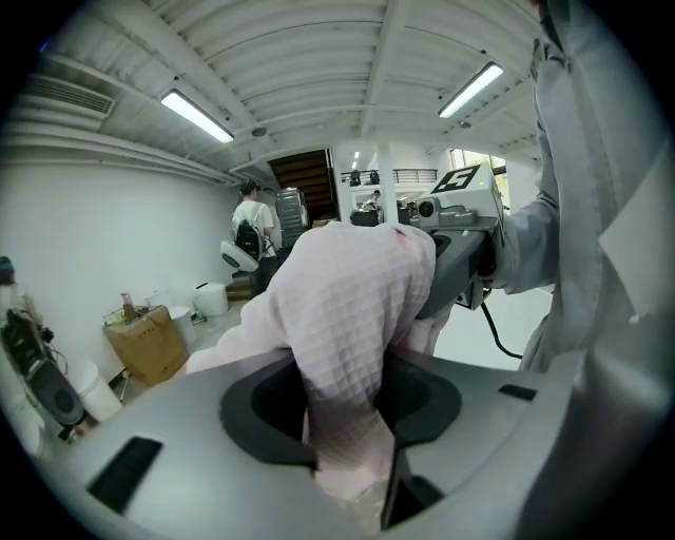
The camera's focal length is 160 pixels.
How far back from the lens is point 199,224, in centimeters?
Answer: 238.0 centimeters.
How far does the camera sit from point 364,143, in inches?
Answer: 99.4 inches.
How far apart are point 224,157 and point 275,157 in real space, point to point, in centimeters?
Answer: 104.3 centimeters.
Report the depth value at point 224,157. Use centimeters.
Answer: 233.0 centimeters.
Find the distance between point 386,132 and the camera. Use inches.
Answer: 93.9 inches.
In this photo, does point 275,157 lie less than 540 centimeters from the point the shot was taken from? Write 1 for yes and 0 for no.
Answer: 1
